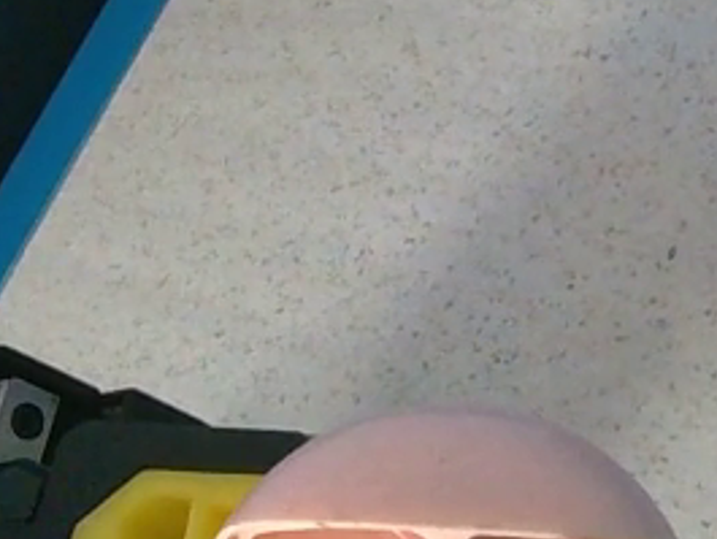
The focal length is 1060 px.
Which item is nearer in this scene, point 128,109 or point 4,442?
point 4,442

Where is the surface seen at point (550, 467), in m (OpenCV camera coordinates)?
(0.018, 0.019, 0.099)

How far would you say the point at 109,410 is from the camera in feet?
0.606

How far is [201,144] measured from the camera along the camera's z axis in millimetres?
586

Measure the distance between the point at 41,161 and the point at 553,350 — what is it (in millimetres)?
420

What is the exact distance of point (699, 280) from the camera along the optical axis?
1.220 ft

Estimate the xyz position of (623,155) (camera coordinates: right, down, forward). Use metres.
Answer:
(0.107, -0.045, 0.418)

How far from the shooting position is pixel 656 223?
393 mm

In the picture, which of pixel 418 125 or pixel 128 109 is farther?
pixel 128 109

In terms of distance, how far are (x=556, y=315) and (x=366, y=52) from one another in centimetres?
20.3

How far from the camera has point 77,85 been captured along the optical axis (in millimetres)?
714

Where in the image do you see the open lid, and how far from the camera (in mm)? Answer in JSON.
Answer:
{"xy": [458, 510], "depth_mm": 96}

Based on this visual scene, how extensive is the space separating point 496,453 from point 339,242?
39.1 centimetres

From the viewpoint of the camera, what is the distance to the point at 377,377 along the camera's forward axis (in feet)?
1.439

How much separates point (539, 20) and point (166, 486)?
0.383 m

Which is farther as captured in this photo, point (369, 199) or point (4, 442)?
point (369, 199)

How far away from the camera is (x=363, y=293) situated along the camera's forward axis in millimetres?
465

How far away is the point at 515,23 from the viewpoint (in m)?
0.488
